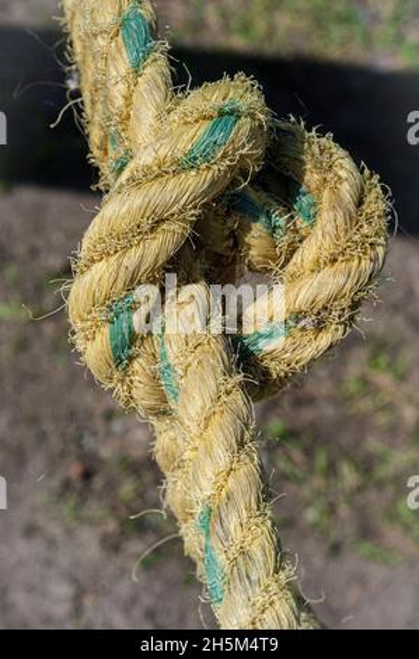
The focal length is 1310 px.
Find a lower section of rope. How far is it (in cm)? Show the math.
Position in the image: (226, 494)
Edge pixels: (184, 340), (259, 628)
Size in pixels = √((259 - 184)² + (628 - 340)²) = 298 px
True size ≈ 10.5 cm
Depth = focal length × true size / size in pixels = 1310 × 10.5 / 298 = 46.2 cm
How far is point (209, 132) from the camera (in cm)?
46.0
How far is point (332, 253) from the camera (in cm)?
47.5
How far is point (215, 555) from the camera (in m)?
0.460
